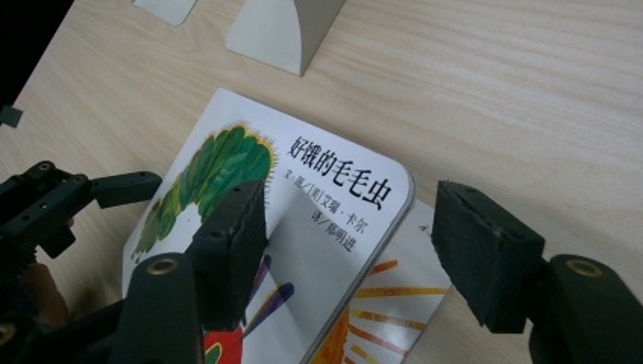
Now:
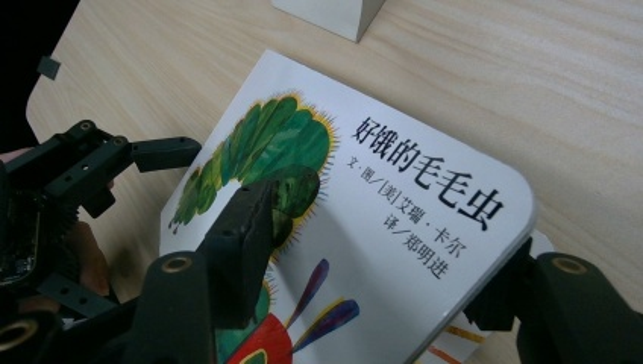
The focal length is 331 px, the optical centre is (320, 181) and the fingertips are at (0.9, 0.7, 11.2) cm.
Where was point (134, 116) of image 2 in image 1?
[97, 155]
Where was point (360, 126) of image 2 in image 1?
[293, 144]
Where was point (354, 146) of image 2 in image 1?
[289, 161]
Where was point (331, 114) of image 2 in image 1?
[271, 137]
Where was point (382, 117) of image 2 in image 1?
[310, 135]
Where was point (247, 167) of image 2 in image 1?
[203, 191]
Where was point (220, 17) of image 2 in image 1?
[179, 60]
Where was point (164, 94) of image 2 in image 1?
[127, 133]
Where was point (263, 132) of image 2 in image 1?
[216, 159]
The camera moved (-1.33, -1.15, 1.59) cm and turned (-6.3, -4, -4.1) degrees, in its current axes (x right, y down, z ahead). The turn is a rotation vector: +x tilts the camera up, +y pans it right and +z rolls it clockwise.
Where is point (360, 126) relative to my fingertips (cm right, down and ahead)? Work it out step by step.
In image 1: (293, 144)
Lens distortion: small
With the camera's turn undone = (293, 144) rotated by (6.3, 4, 4.1) degrees = (320, 106)
Disparity in x = 320 - 360 = -40 px
Pixels from centre = 320 - 320 = 0 px
Depth = (focal length × move right - pixels from centre × move ahead) / disparity = (331 × (-1.33) - 0 × 1.59) / (-40) = (-440.23 - 0) / (-40) = -440.23 / (-40) = 11.0 cm
Right of the camera = (x - centre x) × depth / focal length = (360 - 320) × 11.0 / 331 = 1.3 cm
Down from the camera = (y - centre y) × depth / focal length = (126 - 181) × 11.0 / 331 = -1.8 cm
Offset = (right, down, depth) - fingertips = (1.3, -1.8, 11.0) - (0.9, 0.7, 11.2) = (0.4, -2.5, -0.2) cm
If I closed now, would that point be between the fingertips? no
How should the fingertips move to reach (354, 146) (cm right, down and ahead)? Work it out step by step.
In image 1: (289, 161)
Lens distortion: small
With the camera's turn undone = (289, 161) rotated by (6.3, 4, 4.1) degrees = (315, 123)
Disparity in x = 315 - 354 = -39 px
Pixels from centre = 315 - 320 = -5 px
Depth = (focal length × move right - pixels from centre × move ahead) / disparity = (331 × (-1.33) - (-5) × 1.59) / (-39) = (-440.23 - (-7.95)) / (-39) = -432.28 / (-39) = 11.1 cm
Right of the camera = (x - centre x) × depth / focal length = (354 - 320) × 11.1 / 331 = 1.1 cm
Down from the camera = (y - centre y) × depth / focal length = (146 - 181) × 11.1 / 331 = -1.2 cm
Offset = (right, down, depth) - fingertips = (1.1, -1.2, 11.1) - (0.9, 0.7, 11.2) = (0.2, -1.9, -0.1) cm
If I closed now, would that point be between the fingertips? maybe
